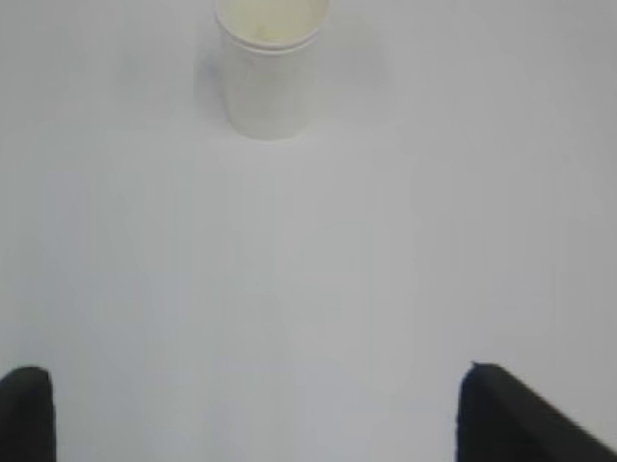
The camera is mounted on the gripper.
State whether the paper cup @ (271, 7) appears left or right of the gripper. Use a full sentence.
Aligning the TCP with the paper cup @ (271, 7) requires a shift to the right.
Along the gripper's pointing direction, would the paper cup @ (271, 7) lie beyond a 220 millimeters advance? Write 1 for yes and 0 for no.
1
